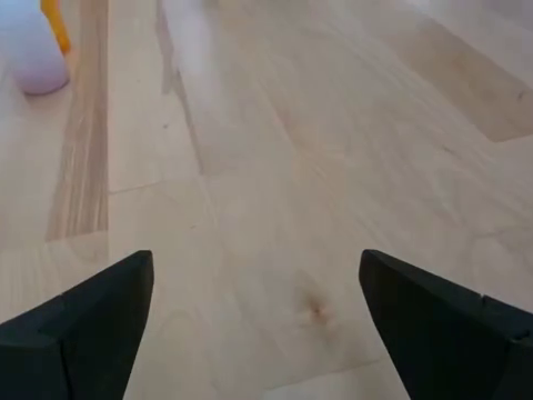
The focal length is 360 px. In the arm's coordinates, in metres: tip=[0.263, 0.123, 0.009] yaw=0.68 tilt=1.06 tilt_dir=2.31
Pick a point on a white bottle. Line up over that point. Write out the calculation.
White bottle: at (21, 31)
Going straight down, the gripper lands at: (258, 299)
Offset right in the picture ≈ -0.124 m
Offset up in the picture ≈ 0.148 m
Picture right, in the arm's axes = (cos(yaw), sin(yaw)) = (cos(0.68), sin(0.68)) = (0.778, 0.629)
Picture up, in the arm's axes = (-sin(yaw), cos(yaw)) = (-0.629, 0.778)
Move = offset right · picture right + offset up · picture up = -0.124 · (0.778, 0.629) + 0.148 · (-0.629, 0.778) = (-0.190, 0.037) m
Goal = tip + move = (0.263, 0.123) + (-0.190, 0.037) = (0.073, 0.160) m
Distance to move = √((-0.190)² + 0.037²) = 0.194 m
Lined up before moving (within 0.02 m)? 0.194 ≥ 0.02, so no
